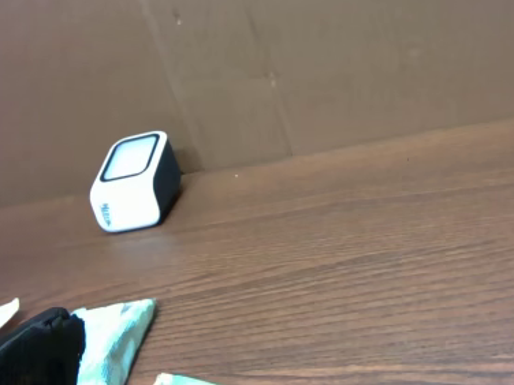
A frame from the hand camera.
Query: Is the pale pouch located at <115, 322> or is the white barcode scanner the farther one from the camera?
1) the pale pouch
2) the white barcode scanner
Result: 2) the white barcode scanner
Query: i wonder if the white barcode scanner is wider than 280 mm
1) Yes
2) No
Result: 2) No
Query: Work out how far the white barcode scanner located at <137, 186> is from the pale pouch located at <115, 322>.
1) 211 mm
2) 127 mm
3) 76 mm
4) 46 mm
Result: 1) 211 mm
